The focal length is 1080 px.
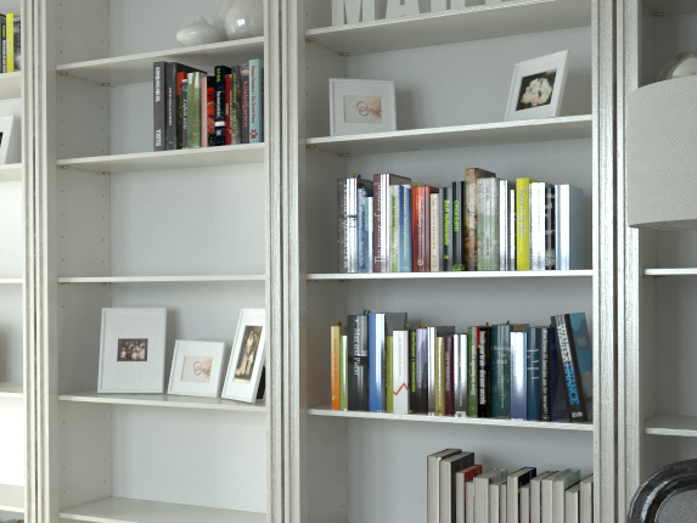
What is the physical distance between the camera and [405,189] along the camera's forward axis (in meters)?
3.15

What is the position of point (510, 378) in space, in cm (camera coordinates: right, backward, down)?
(45, -303, 33)

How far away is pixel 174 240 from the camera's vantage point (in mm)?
3859

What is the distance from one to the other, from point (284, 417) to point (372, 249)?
57cm

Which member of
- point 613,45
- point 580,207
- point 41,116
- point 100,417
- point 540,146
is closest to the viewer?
point 613,45

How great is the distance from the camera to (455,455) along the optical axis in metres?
3.16

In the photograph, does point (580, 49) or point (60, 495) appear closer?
point (580, 49)

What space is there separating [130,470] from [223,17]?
1.66m

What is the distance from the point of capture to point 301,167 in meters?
3.24

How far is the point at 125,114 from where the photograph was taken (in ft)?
13.0

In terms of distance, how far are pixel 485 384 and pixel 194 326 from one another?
1.22 m

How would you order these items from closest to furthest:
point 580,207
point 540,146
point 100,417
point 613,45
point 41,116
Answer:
point 613,45 < point 580,207 < point 540,146 < point 41,116 < point 100,417

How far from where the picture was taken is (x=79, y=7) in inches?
152

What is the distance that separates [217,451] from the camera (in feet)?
12.3

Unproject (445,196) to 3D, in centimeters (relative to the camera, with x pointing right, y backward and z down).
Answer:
(27, -312, -18)

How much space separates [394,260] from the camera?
3167 millimetres

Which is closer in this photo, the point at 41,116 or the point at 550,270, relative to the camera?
the point at 550,270

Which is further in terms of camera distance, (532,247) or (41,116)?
(41,116)

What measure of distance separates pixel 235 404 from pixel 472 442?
2.45 feet

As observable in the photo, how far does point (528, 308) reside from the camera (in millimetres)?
3303

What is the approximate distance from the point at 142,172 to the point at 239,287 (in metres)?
0.59

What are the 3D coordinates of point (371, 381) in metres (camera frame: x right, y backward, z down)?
(0.07, -3.19, 0.35)

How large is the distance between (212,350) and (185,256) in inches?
15.5
